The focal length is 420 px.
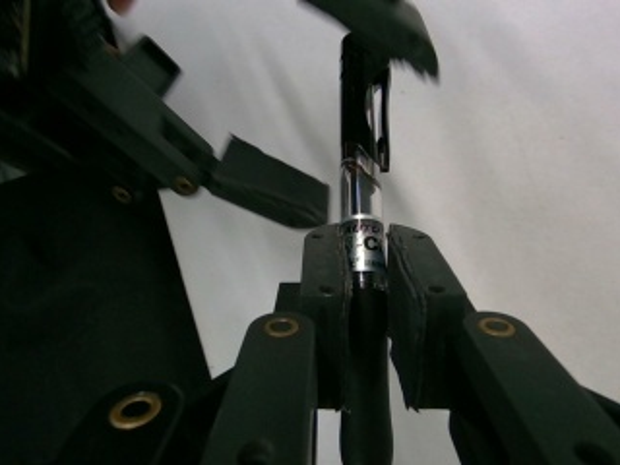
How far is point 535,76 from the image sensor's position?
18.0 cm

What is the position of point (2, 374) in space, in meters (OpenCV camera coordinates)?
(-0.169, 0.078, 0.238)

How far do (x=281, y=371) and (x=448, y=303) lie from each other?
0.100 feet

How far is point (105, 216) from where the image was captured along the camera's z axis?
247 mm

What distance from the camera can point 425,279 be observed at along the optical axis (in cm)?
7.5

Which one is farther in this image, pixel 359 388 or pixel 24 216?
pixel 24 216

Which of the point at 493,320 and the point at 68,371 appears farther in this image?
the point at 68,371

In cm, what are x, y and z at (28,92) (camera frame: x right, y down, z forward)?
(-7.8, -3.9, 11.9)

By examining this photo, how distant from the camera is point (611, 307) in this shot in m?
0.146

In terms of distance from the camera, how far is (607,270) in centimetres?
14.9

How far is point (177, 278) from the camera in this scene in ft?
0.729

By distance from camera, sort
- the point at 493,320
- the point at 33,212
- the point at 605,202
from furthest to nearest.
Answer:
the point at 33,212, the point at 605,202, the point at 493,320

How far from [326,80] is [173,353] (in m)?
0.157

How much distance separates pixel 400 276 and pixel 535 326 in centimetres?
10.0

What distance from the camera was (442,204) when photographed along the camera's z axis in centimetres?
17.7

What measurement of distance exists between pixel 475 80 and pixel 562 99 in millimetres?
38

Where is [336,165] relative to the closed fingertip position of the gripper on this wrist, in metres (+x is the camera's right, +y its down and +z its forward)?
(-0.001, -0.038, 0.088)

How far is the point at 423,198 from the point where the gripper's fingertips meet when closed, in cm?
8.1

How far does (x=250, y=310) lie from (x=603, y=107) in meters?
0.173

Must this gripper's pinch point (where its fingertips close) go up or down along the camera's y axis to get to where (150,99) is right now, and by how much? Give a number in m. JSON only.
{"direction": "up", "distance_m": 0.047}

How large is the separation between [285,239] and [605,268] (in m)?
0.130

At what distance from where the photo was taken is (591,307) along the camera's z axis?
0.148 meters

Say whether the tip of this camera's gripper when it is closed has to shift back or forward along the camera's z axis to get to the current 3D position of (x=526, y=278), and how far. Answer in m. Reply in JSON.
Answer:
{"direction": "forward", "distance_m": 0.046}

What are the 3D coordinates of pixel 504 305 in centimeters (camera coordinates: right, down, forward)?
(7.5, 2.8, 15.8)

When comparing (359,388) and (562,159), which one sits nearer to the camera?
(359,388)

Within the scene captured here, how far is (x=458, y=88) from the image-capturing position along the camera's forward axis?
0.626 feet

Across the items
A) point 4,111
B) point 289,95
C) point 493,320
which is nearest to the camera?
point 493,320
